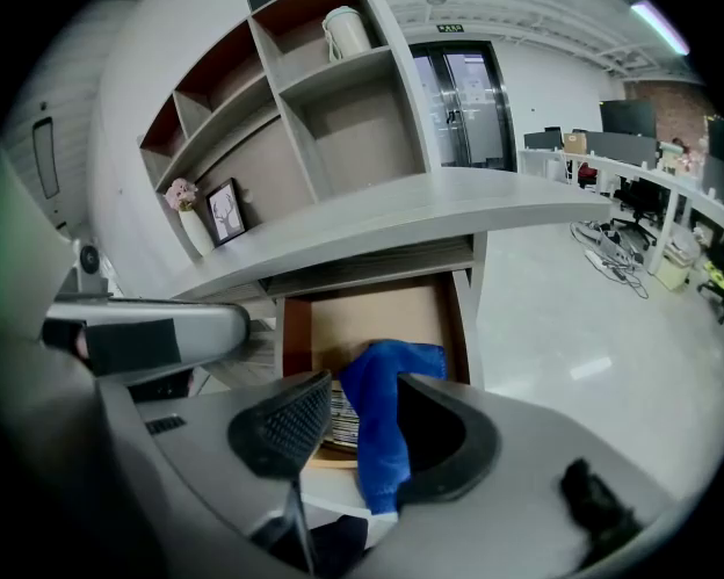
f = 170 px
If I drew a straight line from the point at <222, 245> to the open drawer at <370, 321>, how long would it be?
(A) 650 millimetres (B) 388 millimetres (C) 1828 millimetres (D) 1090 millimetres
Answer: (A)
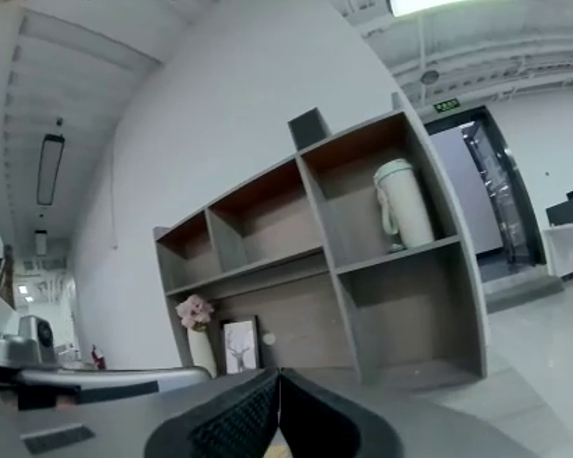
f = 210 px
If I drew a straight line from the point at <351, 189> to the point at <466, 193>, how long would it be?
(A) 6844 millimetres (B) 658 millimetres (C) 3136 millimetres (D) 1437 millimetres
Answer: (C)
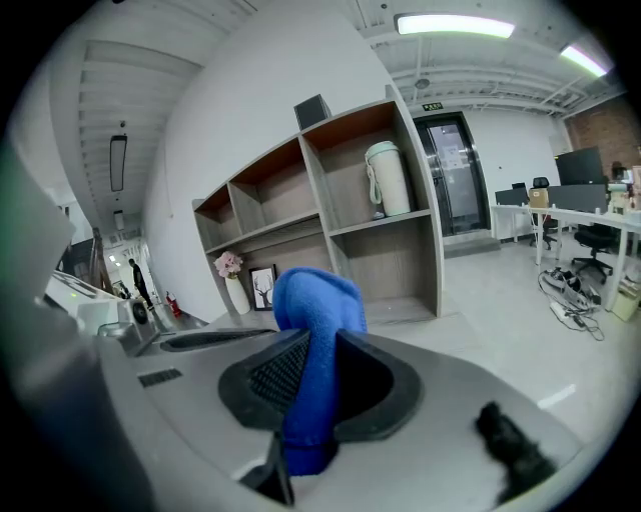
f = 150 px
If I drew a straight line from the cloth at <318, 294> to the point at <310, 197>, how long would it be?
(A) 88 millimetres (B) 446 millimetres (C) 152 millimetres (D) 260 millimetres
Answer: (B)
